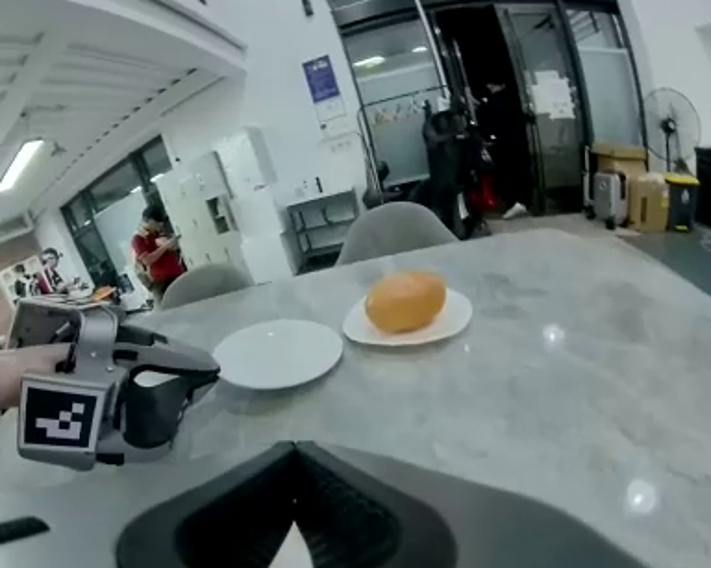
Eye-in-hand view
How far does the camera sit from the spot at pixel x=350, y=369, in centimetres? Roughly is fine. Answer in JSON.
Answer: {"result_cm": 28}
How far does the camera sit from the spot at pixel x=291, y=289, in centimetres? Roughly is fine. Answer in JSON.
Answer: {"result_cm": 53}
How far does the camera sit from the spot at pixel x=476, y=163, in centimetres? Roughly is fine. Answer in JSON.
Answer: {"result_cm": 254}
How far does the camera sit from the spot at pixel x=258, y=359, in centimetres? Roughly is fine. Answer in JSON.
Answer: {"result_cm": 32}
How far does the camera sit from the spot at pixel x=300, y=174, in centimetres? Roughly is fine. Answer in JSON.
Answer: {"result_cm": 291}
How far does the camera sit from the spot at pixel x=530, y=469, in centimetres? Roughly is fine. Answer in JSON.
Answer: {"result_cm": 15}
